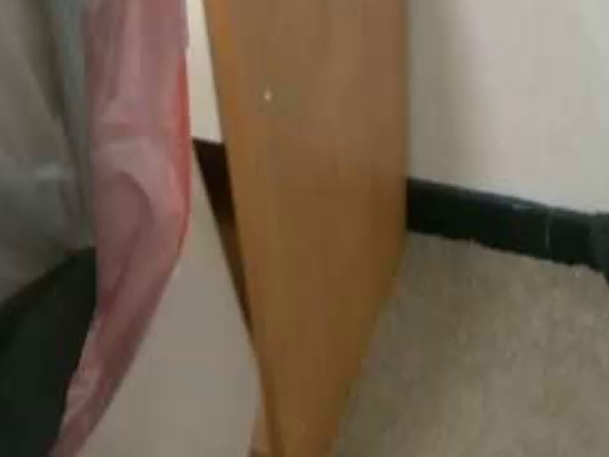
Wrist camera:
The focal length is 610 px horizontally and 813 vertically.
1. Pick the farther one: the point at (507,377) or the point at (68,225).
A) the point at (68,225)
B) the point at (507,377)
B
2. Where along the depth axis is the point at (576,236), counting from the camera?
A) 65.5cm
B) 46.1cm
A
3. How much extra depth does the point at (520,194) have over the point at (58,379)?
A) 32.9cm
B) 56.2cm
B
